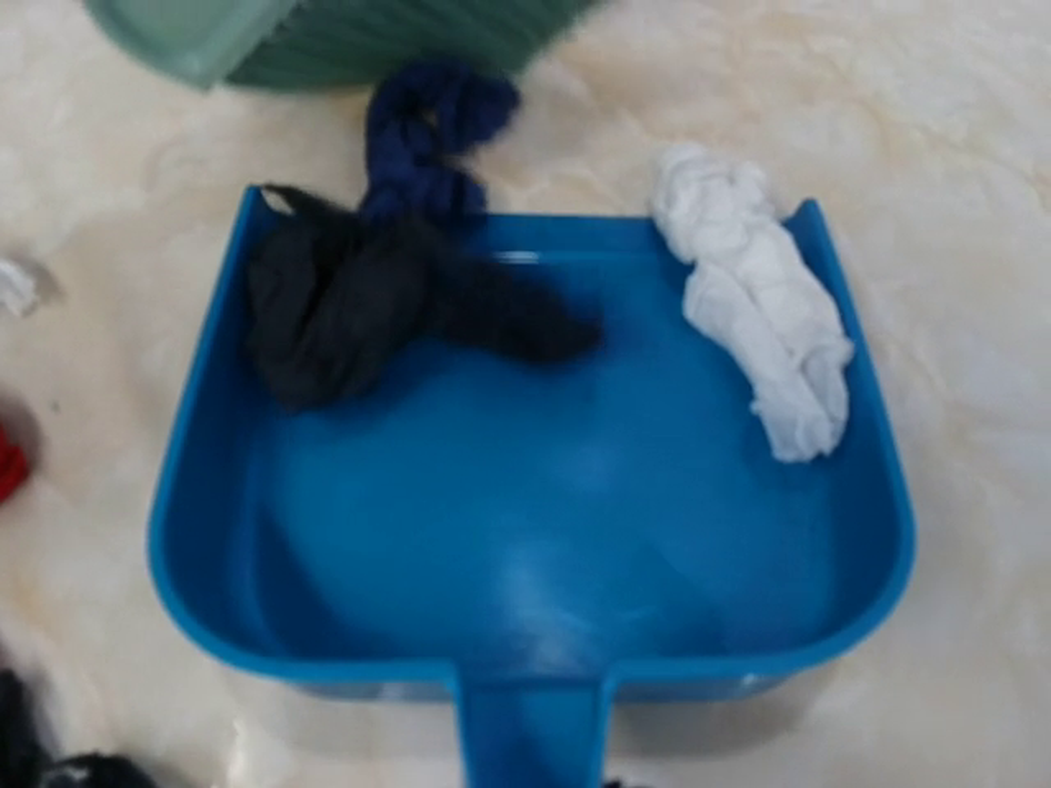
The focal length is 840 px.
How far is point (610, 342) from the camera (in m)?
0.166
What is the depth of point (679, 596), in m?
0.138
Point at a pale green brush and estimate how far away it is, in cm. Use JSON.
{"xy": [279, 45], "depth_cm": 17.3}
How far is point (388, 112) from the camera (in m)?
0.181
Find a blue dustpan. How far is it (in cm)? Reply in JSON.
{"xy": [534, 545], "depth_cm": 14.3}
